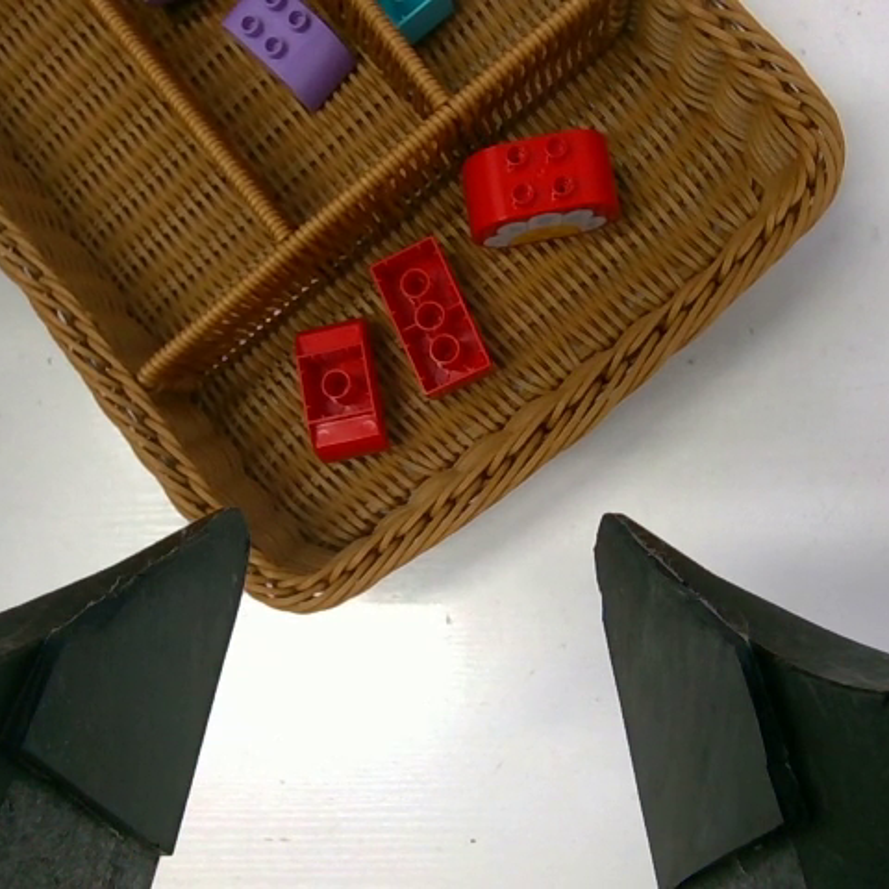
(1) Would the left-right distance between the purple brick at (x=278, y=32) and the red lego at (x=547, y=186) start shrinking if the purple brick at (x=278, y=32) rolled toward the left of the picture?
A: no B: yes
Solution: A
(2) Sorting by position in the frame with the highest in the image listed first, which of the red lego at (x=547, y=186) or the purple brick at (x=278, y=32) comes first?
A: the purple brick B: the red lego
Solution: A
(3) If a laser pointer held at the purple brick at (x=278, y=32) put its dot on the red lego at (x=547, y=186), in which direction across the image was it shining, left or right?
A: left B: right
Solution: B
